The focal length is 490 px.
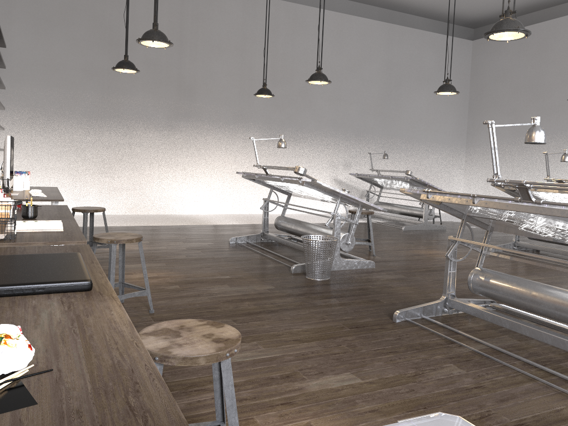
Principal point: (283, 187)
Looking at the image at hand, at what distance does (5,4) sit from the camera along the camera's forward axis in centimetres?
783

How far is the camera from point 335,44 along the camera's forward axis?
1060 centimetres

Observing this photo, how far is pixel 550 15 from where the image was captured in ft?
36.7

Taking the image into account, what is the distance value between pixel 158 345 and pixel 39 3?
8.34m

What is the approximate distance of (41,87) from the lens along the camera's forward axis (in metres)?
8.14

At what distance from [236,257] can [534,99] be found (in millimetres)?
8570

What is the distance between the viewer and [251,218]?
29.9 ft

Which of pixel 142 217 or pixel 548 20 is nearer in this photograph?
pixel 142 217

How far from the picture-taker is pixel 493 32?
3.38 m

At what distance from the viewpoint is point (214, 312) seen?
339cm

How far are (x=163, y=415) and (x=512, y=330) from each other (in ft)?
10.3

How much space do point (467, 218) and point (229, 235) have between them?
13.2 feet

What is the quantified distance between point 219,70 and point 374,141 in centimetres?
393

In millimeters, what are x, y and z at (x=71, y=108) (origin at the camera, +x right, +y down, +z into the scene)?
(-3619, -1333, 8356)

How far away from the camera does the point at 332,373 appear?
2.49 metres

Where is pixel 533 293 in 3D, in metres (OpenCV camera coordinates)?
(1.57, 0.66, 3.08)

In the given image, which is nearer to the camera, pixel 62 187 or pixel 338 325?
pixel 338 325

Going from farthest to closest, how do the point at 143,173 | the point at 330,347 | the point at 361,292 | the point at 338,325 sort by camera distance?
the point at 143,173 → the point at 361,292 → the point at 338,325 → the point at 330,347

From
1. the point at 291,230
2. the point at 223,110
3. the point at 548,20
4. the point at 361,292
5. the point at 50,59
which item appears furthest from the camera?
the point at 548,20

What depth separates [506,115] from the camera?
37.5 ft

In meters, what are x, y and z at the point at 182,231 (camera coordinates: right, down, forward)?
(-1.47, 0.64, 7.15)

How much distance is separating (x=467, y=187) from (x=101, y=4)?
366 inches
